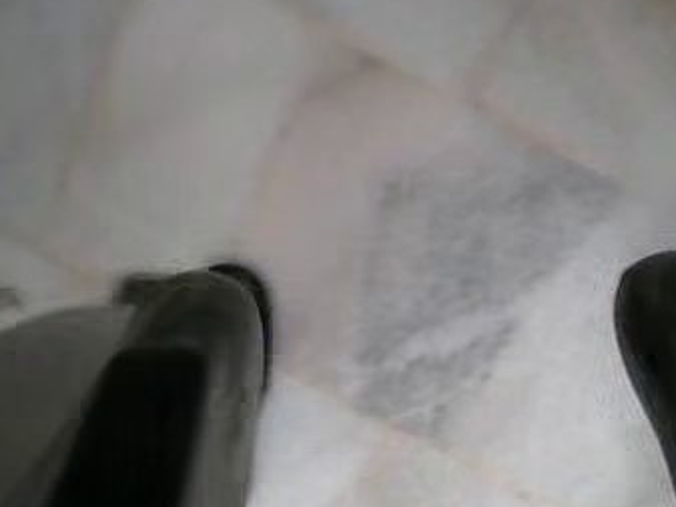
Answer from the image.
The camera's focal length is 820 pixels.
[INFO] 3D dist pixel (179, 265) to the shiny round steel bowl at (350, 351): Not in this picture.
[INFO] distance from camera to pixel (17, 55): 62.2 cm.
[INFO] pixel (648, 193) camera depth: 62.2 cm.
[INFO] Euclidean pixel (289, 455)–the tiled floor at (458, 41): 34.6 cm.
